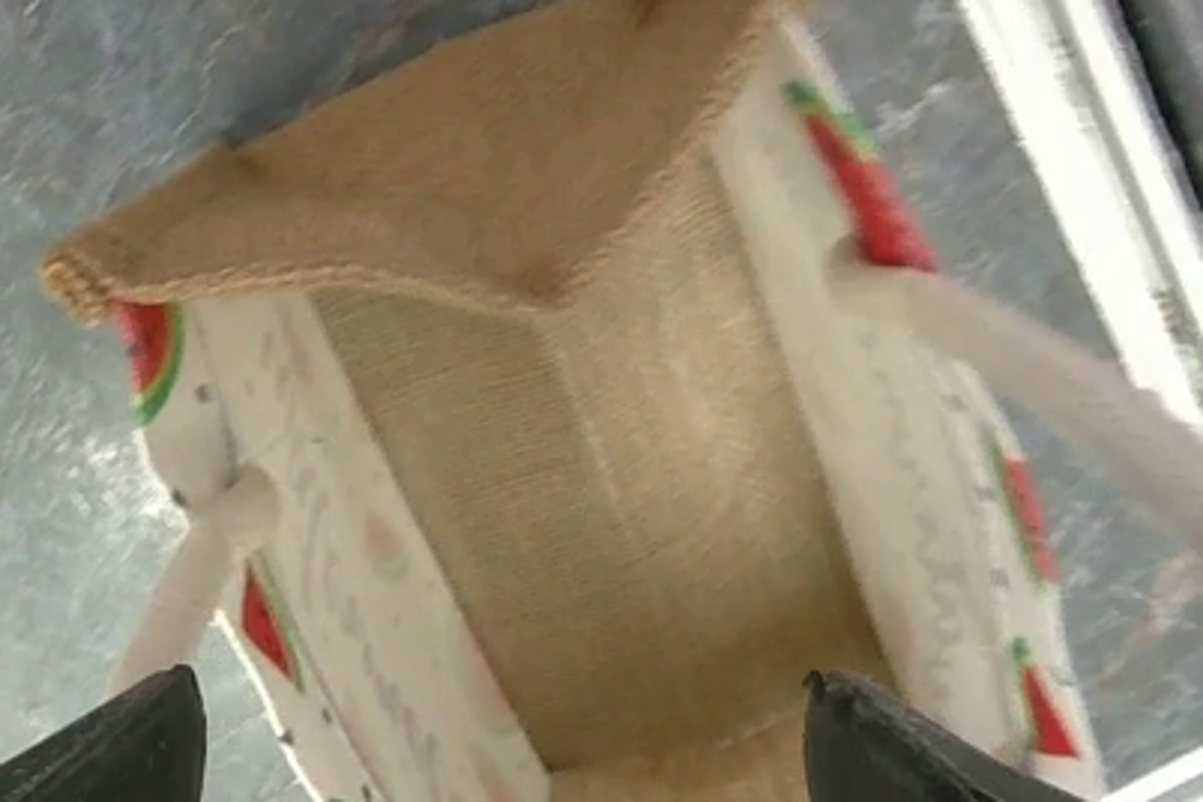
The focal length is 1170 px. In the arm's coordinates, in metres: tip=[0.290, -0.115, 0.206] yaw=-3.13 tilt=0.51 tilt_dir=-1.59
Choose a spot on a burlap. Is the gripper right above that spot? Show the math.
Burlap: pixel (504, 222)
Spot straight below the gripper: (490, 384)
Offset right in the image ≈ 0.002 m
Offset up in the image ≈ 0.052 m
Image right, in the arm's axes = (cos(yaw), sin(yaw)) = (cos(-3.13), sin(-3.13)) = (-1.000, -0.012)
Image up, in the arm's axes = (-sin(yaw), cos(yaw)) = (0.012, -1.000)
Move = offset right × image right + offset up × image up = 0.002 × (-1.000, -0.012) + 0.052 × (0.012, -1.000) = (-0.001, -0.052) m
Target = tip + move = (0.290, -0.115) + (-0.001, -0.052) = (0.289, -0.167) m
Length of the move = √((-0.001)² + (-0.052)²) = 0.052 m
Lined up (within 0.02 m)? 0.052 ≥ 0.02, so no
